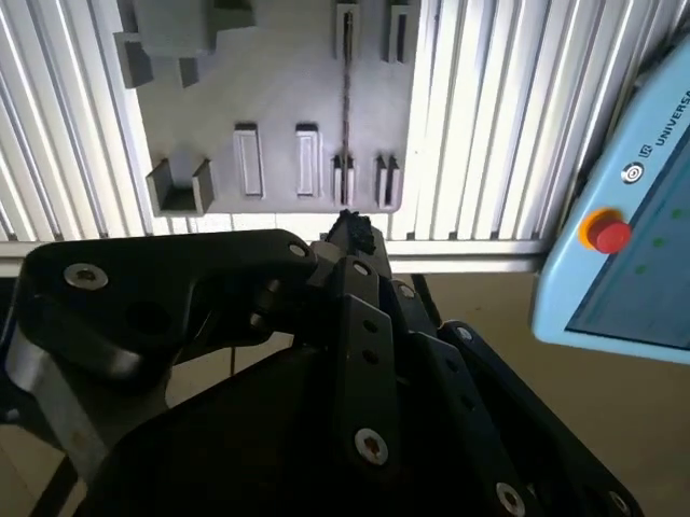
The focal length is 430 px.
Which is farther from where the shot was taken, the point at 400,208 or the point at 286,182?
the point at 400,208

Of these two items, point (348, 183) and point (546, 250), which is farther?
point (546, 250)

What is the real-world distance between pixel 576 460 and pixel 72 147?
388 mm

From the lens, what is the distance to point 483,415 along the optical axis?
0.081 meters

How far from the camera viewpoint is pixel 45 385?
6.5cm

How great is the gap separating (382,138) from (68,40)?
9.34 inches

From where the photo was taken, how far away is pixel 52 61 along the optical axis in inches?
12.07

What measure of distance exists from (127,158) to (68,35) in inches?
3.63

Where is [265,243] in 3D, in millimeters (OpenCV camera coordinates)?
(-19, -3, 106)

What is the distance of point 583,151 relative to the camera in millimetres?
358

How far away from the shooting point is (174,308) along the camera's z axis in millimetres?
75

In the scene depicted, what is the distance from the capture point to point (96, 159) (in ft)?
1.131

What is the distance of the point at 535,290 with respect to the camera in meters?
0.395

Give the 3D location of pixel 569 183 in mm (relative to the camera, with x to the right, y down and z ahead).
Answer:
(200, -66, 375)

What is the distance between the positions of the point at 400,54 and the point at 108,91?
0.219 m

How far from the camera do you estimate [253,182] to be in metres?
0.348

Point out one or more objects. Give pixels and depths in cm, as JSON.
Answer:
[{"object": "round red button", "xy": [610, 233], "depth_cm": 33.4}, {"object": "pale blue teach pendant", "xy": [635, 249], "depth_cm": 37.0}, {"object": "grey fixture plate", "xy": [281, 97], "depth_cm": 32.0}]

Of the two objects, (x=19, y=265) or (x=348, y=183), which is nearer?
(x=348, y=183)
